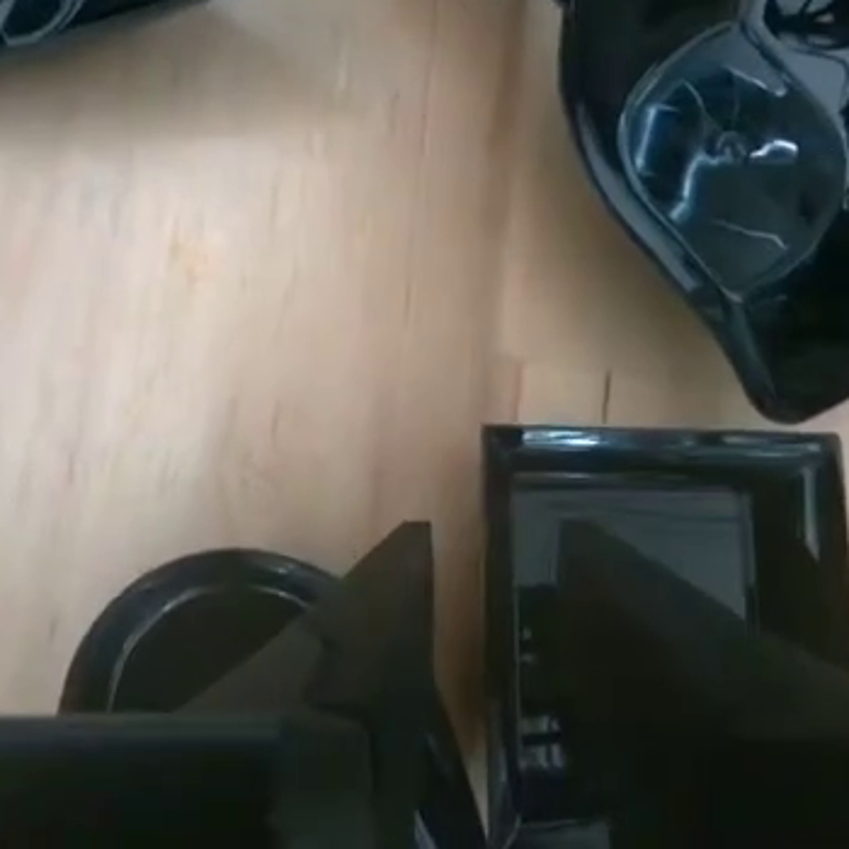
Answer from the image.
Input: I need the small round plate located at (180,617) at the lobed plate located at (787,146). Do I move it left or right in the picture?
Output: Right
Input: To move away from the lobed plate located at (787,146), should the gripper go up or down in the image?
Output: Down
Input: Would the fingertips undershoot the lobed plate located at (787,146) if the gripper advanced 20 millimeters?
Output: Yes
